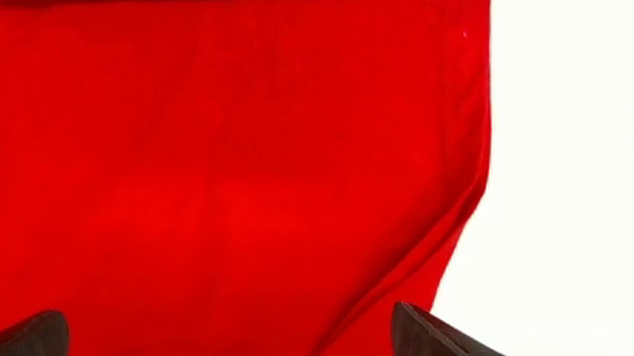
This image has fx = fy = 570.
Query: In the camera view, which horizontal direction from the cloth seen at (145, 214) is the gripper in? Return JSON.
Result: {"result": "right"}
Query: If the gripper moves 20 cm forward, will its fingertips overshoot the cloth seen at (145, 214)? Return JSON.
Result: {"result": true}
